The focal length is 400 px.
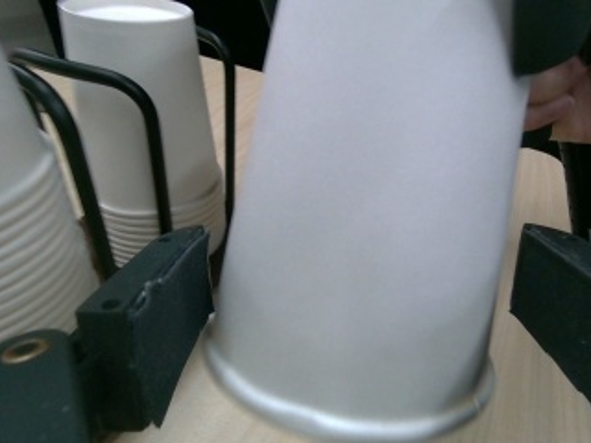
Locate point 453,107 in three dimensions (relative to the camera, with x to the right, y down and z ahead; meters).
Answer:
(0.027, -0.019, 0.067)

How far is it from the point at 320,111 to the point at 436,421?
0.216 ft

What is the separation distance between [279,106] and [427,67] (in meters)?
0.027

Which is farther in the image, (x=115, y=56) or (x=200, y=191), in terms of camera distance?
(x=200, y=191)

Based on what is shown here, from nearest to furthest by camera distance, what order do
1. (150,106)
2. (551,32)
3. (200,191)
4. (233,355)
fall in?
(551,32)
(233,355)
(150,106)
(200,191)

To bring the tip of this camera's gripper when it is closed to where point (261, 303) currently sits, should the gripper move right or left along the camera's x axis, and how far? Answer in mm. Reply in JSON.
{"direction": "left", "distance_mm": 24}

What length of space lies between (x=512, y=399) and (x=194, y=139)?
21.1cm

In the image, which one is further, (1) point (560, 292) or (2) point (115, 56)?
(2) point (115, 56)

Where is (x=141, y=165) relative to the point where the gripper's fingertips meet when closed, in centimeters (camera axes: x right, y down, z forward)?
(-9.0, -3.4, 8.2)

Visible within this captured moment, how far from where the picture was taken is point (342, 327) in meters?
0.076

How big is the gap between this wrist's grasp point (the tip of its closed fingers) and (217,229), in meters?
0.152

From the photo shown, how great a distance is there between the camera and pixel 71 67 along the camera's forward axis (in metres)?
0.157

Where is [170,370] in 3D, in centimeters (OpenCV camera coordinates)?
(-2.3, 2.8, 7.6)

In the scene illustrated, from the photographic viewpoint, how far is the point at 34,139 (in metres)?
0.133

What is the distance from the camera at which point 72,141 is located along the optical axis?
0.140 meters

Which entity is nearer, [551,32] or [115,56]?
[551,32]

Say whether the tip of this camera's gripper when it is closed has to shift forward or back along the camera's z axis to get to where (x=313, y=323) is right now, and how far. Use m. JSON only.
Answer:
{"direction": "back", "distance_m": 0.036}

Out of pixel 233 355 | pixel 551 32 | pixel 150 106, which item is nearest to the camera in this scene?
pixel 551 32

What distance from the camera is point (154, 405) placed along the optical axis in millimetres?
70

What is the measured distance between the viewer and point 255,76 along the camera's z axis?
541 millimetres

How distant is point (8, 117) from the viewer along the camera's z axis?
0.122 metres

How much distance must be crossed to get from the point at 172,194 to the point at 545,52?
0.178m

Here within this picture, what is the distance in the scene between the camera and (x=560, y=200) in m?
0.372

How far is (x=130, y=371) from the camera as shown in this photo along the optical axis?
0.216 feet

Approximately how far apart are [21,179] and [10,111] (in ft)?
0.066

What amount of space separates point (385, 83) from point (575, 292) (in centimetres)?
5.2

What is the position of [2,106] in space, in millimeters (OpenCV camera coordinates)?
(-83, -33, 119)
